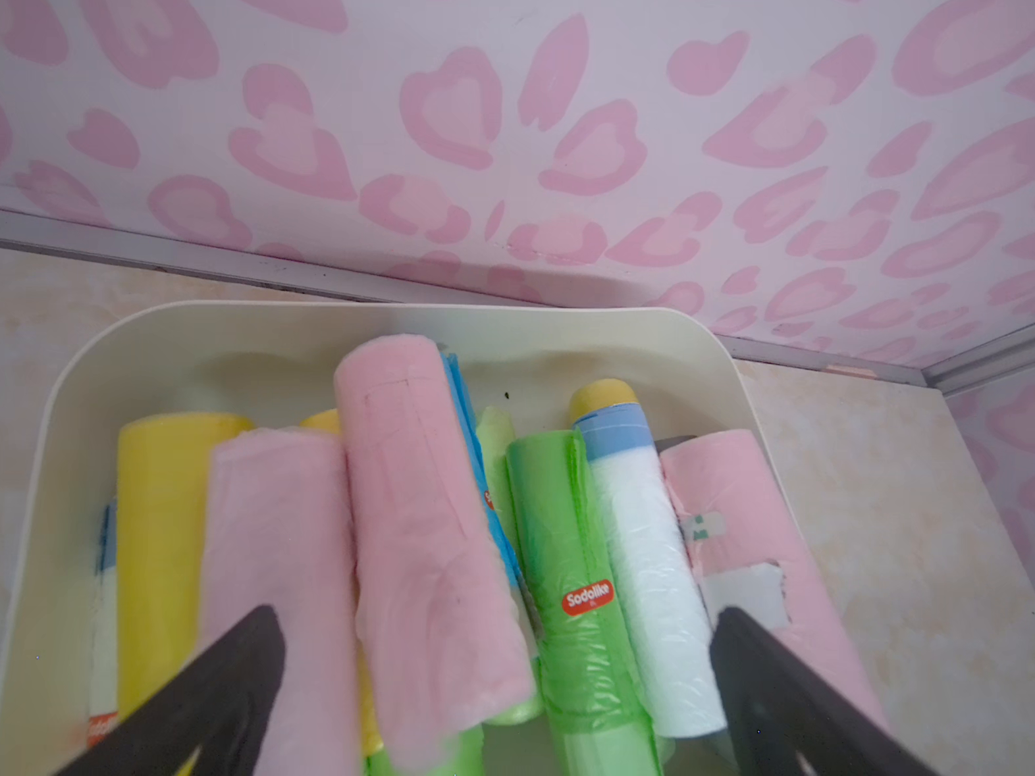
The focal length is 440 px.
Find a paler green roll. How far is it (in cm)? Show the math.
Location: (591, 692)
Edge pixels: (541, 618), (619, 599)
Size in pixels = sqrt((619 - 541)^2 + (618 - 599)^2) = 80 px
Physical size: about 3.6 cm
Distance = focal length * physical size / size in pixels = 440 * 3.6 / 80 = 19.8 cm
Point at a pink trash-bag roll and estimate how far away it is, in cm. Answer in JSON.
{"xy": [280, 514], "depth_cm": 13.8}
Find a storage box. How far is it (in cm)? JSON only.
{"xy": [244, 357], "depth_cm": 23.6}
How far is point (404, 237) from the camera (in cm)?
31.5
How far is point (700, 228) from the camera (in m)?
0.322
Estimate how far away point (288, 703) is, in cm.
12.2
